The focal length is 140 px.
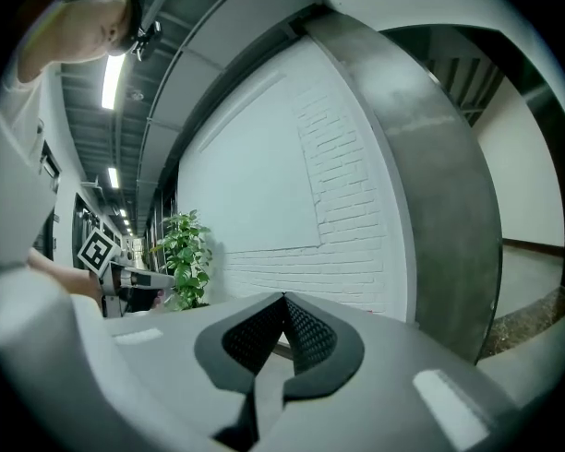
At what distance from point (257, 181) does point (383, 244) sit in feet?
3.355

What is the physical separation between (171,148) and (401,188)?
3351mm

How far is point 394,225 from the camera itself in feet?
1.896

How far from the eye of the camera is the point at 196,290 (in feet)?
4.321

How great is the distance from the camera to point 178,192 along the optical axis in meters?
2.649

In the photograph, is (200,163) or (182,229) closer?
(182,229)

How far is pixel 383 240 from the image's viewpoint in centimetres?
62.7

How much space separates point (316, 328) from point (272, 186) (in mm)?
1048

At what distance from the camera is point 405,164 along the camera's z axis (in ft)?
1.280

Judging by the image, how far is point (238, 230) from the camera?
1.307 meters

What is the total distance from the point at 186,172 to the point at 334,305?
3109mm

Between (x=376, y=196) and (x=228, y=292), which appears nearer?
(x=376, y=196)

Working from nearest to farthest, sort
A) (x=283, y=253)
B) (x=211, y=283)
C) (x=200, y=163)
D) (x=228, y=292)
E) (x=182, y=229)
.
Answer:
1. (x=283, y=253)
2. (x=182, y=229)
3. (x=228, y=292)
4. (x=211, y=283)
5. (x=200, y=163)

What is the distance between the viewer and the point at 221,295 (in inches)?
62.52

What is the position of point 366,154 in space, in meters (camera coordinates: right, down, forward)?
(0.466, -0.396, 0.654)

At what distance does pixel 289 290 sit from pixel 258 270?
1.098 feet

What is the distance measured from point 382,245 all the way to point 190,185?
2733mm

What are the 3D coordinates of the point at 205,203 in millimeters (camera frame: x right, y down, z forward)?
(-1046, -307, 1747)

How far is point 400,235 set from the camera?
557 millimetres

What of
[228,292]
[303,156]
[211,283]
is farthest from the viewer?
[211,283]

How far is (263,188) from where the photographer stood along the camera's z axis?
43.56 inches

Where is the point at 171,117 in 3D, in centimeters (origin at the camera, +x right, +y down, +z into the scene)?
(-164.2, -160.0, 141.6)
